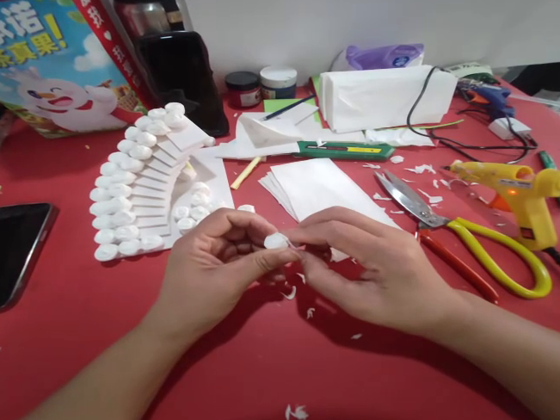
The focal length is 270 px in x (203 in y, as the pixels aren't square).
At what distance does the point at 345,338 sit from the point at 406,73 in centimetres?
41.6

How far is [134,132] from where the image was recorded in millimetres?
274

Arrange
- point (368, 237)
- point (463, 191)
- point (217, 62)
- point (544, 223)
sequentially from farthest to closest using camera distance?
point (217, 62) → point (463, 191) → point (544, 223) → point (368, 237)

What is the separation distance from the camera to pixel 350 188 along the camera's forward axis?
0.33 meters

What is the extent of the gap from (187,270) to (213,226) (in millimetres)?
43

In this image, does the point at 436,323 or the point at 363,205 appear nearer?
the point at 436,323

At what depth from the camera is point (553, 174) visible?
0.23 m

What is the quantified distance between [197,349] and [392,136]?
403 millimetres

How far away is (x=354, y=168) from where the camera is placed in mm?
350

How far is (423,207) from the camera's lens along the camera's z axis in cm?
30.8

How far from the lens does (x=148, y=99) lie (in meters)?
0.36

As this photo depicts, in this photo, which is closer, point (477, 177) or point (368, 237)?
point (368, 237)

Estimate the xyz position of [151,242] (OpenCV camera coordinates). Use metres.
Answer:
(-0.133, 0.043, 0.272)

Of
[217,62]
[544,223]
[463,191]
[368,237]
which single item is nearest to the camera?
[368,237]

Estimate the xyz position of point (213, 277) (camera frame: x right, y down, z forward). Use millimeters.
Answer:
(-46, 61, 188)

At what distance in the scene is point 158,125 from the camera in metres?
0.27

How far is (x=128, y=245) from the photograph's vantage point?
0.27 metres

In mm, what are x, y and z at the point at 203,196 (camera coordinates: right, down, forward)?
(-89, -22, 302)

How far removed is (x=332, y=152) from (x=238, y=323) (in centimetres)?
27.7

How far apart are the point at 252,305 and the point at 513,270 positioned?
0.25m

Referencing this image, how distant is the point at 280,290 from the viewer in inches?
10.27

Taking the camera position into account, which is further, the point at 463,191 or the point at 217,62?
the point at 217,62

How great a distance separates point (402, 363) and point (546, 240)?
0.20 meters
